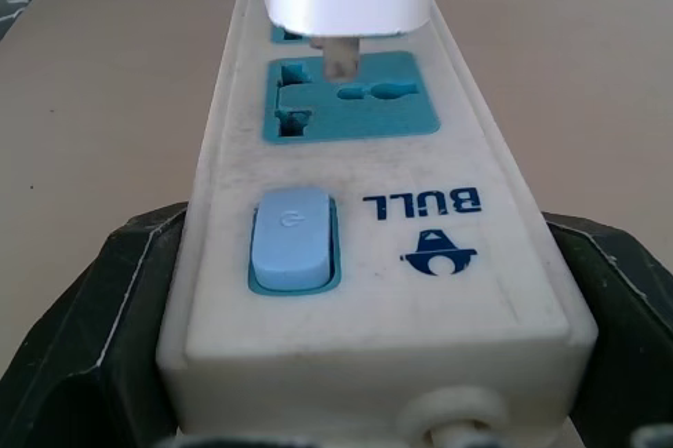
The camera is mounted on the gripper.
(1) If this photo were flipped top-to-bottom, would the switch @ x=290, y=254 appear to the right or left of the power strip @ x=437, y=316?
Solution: left
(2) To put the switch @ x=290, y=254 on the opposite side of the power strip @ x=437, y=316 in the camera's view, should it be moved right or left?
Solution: right
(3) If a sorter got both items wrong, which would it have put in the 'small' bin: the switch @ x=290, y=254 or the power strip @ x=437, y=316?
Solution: the power strip
